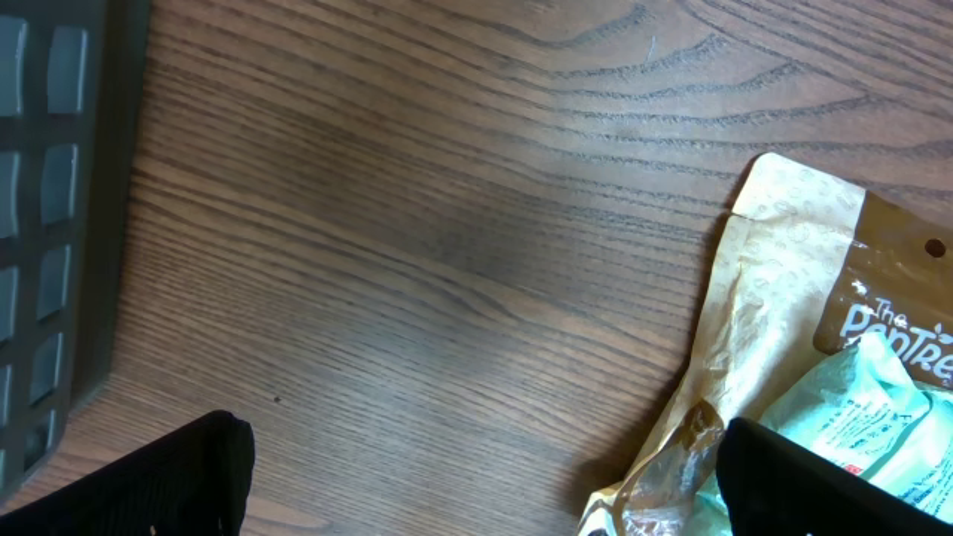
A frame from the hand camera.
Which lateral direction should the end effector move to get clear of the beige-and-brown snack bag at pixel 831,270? Left.
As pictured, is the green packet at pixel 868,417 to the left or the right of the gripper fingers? Right.
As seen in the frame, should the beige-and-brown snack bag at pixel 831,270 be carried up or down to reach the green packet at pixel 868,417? Down.
